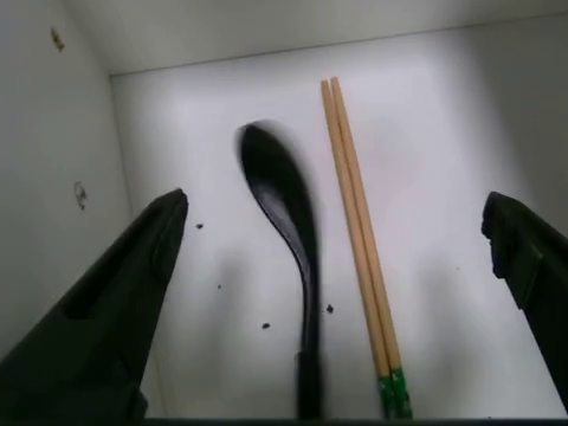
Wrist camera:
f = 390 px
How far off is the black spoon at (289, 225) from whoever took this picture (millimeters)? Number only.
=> 199
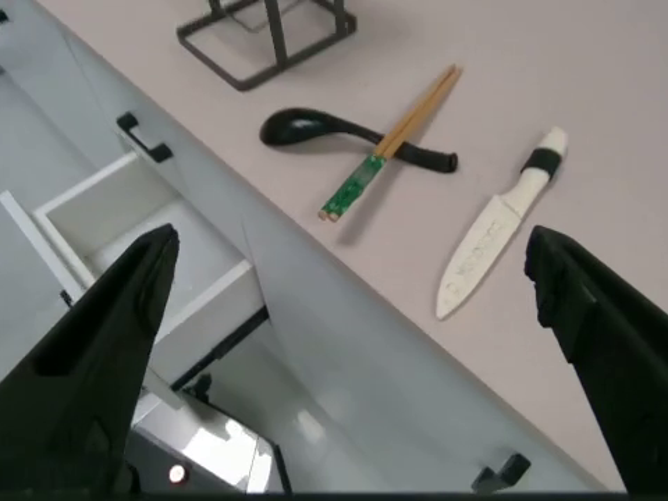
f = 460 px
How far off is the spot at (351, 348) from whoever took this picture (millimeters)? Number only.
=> 511
